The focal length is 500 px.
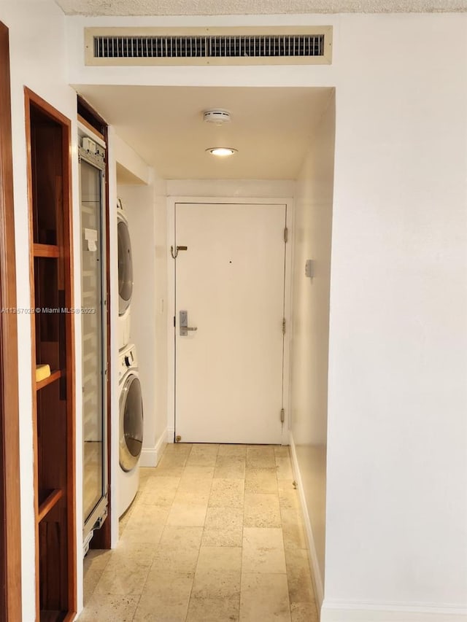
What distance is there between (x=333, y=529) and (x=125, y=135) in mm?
2179

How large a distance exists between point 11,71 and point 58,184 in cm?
50

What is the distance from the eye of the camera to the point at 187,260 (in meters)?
4.18

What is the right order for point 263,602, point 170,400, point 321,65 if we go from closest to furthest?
1. point 321,65
2. point 263,602
3. point 170,400

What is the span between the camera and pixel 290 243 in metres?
4.14

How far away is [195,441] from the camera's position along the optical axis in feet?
14.1

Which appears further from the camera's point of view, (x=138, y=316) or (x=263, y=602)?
(x=138, y=316)

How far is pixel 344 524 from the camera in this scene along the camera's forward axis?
80.8 inches

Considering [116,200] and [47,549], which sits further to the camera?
[116,200]

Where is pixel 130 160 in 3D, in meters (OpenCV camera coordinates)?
(-0.60, -0.88, 2.96)

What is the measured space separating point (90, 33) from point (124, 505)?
8.14 feet

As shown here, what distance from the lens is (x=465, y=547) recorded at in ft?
6.66

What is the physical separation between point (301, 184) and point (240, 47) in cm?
159

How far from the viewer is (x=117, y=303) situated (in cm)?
271

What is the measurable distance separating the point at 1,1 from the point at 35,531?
5.49ft

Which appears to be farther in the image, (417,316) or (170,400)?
(170,400)

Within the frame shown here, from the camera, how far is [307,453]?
9.27ft

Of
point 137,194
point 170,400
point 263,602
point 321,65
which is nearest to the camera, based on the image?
point 321,65

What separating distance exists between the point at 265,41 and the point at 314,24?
0.63 ft

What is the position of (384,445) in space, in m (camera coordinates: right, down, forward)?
(0.61, 0.54, 2.03)

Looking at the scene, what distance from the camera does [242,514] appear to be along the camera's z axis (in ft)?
10.1

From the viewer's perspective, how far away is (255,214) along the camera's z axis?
4.12 metres

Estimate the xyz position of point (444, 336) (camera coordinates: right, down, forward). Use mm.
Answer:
(834, 101, 1993)
